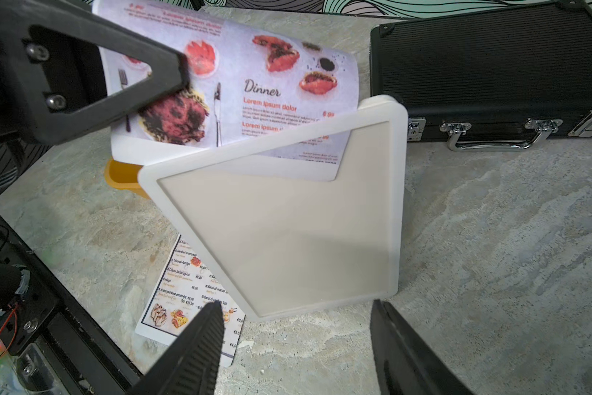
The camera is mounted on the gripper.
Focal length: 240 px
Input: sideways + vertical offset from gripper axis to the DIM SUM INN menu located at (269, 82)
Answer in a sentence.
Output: Translate 1.2cm to the left and 7.1cm up.
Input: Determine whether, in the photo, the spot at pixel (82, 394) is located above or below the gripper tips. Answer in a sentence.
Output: The spot at pixel (82, 394) appears below the gripper tips in the photo.
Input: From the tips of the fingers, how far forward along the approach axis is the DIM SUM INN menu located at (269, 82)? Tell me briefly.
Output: Still 7.6cm.
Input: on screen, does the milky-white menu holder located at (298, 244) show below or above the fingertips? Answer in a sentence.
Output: In the image, the milky-white menu holder located at (298, 244) is above the fingertips.
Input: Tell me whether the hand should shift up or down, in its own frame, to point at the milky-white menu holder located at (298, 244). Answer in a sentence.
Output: In the gripper's own frame, pointing straight at the milky-white menu holder located at (298, 244) requires the gripper to move down.
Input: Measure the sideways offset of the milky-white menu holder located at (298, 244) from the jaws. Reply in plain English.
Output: For the milky-white menu holder located at (298, 244): 0.5cm to the right.
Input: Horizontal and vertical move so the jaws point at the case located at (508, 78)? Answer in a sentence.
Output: Translate 27.9cm to the right and 5.4cm up.
